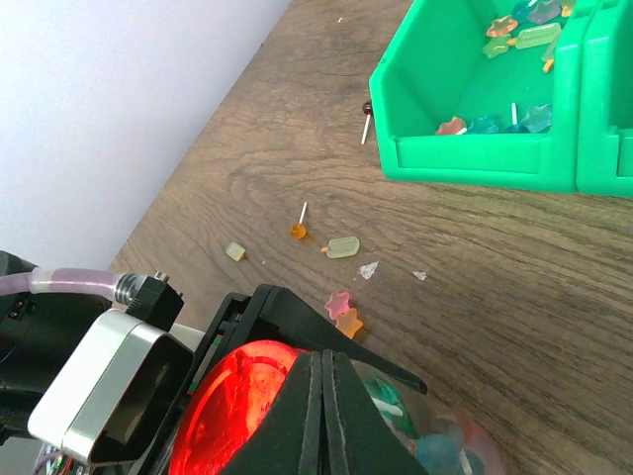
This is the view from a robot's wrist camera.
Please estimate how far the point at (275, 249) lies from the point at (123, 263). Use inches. Best guess: 14.4 in.
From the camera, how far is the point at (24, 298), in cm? Depth: 17.0 cm.
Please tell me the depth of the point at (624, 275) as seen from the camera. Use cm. Looks like 17.7 cm.
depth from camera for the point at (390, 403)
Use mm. It's about 133 mm away.
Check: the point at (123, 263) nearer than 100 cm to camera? yes
